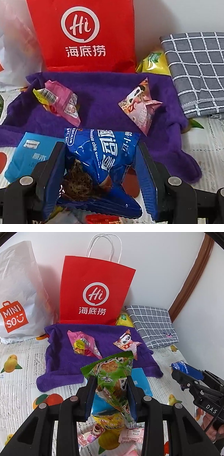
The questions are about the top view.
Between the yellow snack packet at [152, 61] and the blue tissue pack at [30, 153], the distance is 33.2 centimeters.
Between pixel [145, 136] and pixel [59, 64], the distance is 27.3 centimeters.
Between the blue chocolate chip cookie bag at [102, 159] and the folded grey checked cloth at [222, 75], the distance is 39.1 centimeters.
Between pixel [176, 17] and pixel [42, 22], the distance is 33.7 centimeters.
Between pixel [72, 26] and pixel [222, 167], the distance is 39.9 centimeters.
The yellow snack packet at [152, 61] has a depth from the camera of 41.2 centimeters.
